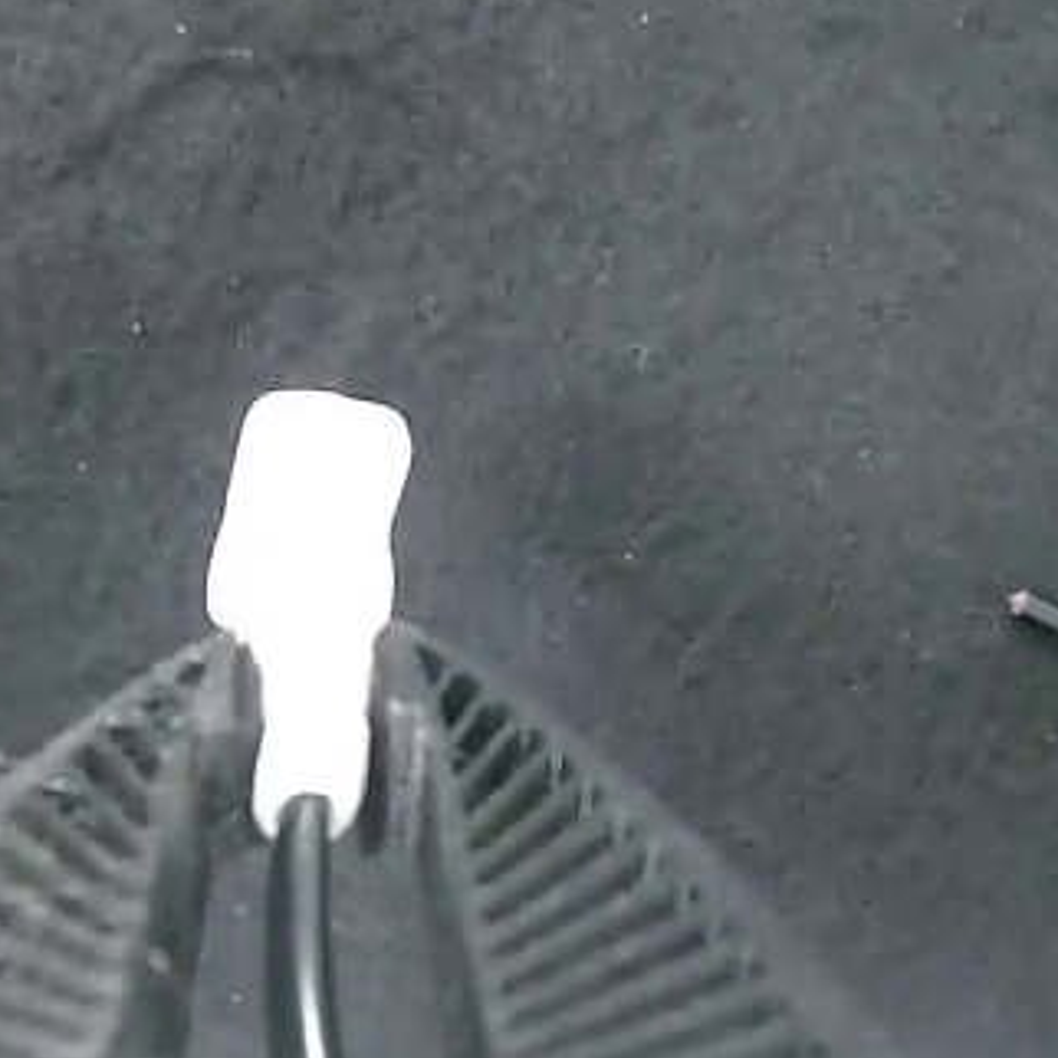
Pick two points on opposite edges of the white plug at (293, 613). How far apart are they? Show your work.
Actual size ≈ 1.7 cm
Endpoints: (207, 602), (386, 625)
Size in pixels = sqrt((386 - 207)^2 + (625 - 602)^2) = 180 px
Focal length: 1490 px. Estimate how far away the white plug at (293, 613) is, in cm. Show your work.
Distance from the camera = focal length * actual size / size in pixels = 1490 * 1.7 / 180 = 14.1 cm
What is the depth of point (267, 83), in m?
0.18
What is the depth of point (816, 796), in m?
0.18
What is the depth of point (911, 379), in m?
0.18
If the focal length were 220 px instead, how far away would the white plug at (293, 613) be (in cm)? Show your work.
Distance from the camera = focal length * actual size / size in pixels = 220 * 1.7 / 180 = 2.1 cm
